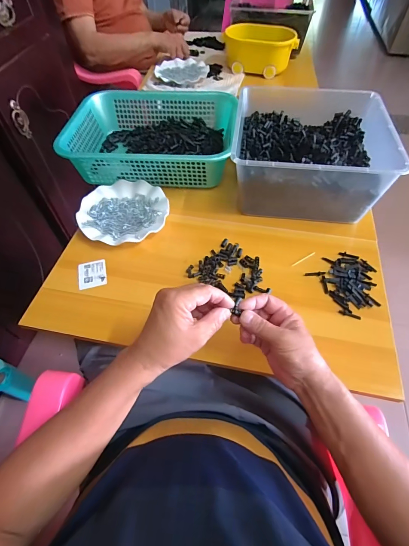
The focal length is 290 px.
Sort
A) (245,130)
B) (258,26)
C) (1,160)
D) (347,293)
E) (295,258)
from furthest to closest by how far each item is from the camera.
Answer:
1. (258,26)
2. (1,160)
3. (245,130)
4. (295,258)
5. (347,293)

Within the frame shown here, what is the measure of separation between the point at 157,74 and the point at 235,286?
86.0 centimetres

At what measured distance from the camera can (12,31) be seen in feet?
2.23

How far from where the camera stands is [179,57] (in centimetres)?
105.1

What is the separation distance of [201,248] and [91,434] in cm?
39.6

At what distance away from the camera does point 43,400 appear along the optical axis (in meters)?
0.41

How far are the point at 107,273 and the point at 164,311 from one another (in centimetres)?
25.7

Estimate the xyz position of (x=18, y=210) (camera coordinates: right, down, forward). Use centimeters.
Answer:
(-55.2, -18.4, 86.9)

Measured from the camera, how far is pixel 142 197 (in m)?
0.65

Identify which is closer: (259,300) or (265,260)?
(259,300)

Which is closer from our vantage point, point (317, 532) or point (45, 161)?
point (317, 532)

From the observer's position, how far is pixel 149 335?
0.33m

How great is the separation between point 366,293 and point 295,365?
0.780 feet

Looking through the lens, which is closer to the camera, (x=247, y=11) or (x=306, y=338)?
(x=306, y=338)

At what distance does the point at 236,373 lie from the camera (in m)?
0.51

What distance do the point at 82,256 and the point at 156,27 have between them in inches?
47.80

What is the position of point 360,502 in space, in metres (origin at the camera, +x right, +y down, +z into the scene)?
(0.171, 0.251, 0.321)

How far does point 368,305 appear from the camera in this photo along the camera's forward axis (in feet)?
1.61

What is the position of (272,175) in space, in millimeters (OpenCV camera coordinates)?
(121, -174, 522)

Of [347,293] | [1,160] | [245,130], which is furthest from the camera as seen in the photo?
[1,160]

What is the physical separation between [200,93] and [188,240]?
16.23 inches

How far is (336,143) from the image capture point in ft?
2.10

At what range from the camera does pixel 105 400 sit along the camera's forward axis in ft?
1.05
